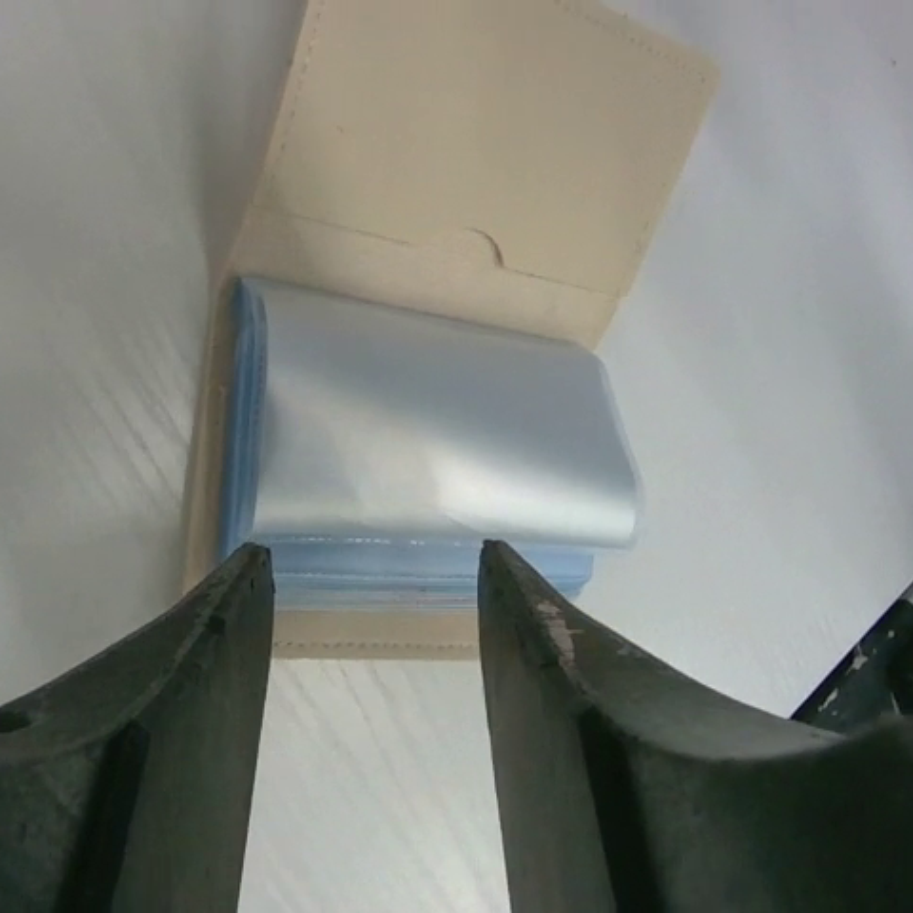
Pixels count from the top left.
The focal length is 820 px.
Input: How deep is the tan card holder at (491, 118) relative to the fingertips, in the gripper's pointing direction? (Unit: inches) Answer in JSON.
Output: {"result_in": 3.3}
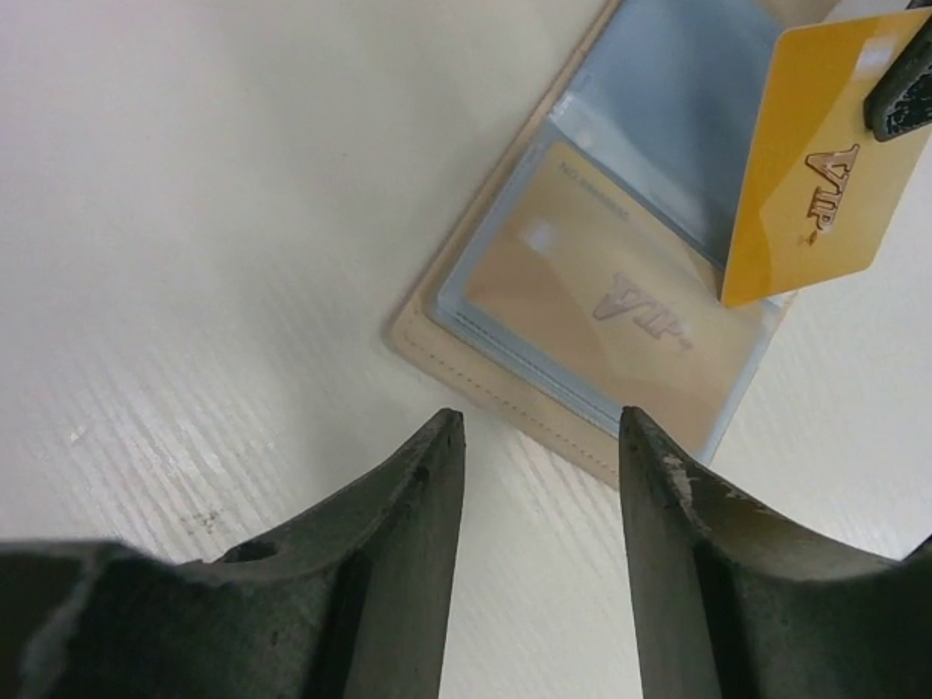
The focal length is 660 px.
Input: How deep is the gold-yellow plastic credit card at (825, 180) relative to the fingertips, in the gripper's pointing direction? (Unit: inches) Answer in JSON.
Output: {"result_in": 2.5}
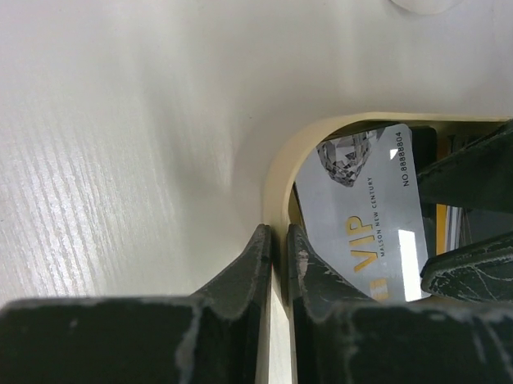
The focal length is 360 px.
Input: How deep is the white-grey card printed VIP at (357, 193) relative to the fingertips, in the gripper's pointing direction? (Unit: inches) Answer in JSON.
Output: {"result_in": 0.4}
